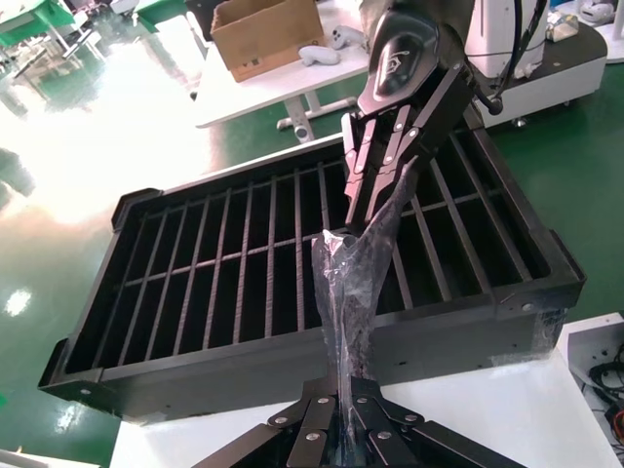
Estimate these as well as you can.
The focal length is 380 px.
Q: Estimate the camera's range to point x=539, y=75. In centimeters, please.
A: 152.6 cm
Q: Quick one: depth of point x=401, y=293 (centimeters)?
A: 40.6 cm
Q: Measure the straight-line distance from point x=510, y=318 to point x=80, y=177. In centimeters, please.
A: 323.6 cm
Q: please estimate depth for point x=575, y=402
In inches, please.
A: 15.9 in
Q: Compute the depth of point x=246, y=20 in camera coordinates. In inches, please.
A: 43.5 in
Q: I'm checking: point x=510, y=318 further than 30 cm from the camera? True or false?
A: True
